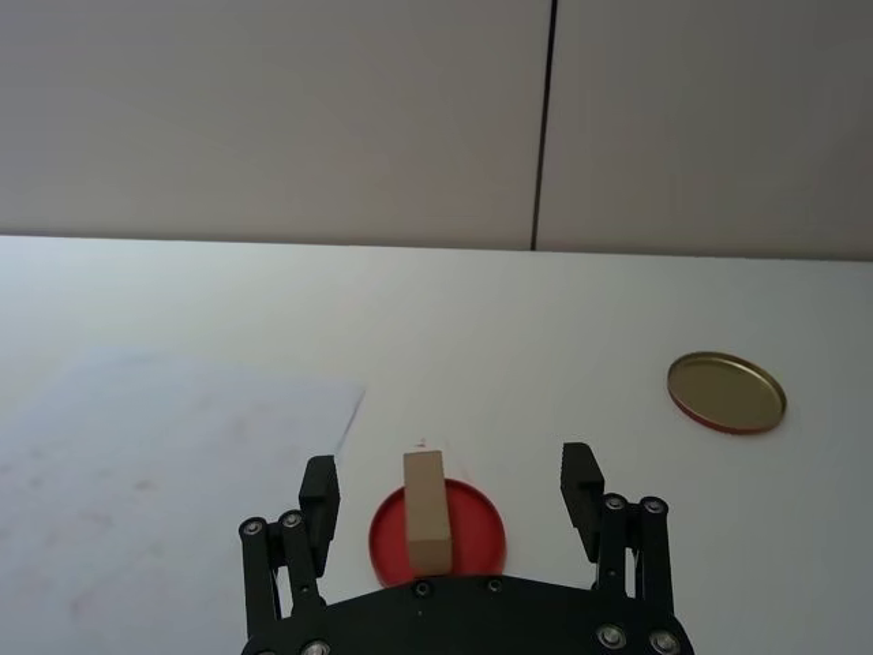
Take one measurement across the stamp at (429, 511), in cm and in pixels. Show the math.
Actual size ≈ 1.9 cm
Endpoints: (404, 514), (447, 509)
Size in pixels = √((447 - 404)² + (514 - 509)²) = 43 px
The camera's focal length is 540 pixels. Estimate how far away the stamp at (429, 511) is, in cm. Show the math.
Distance from the camera = focal length · actual size / size in pixels = 540 · 1.9 / 43 = 23.9 cm
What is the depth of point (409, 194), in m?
0.446
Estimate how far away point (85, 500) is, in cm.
28.3
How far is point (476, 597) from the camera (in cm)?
11.5
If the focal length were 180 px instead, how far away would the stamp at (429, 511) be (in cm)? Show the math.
Distance from the camera = focal length · actual size / size in pixels = 180 · 1.9 / 43 = 8.0 cm
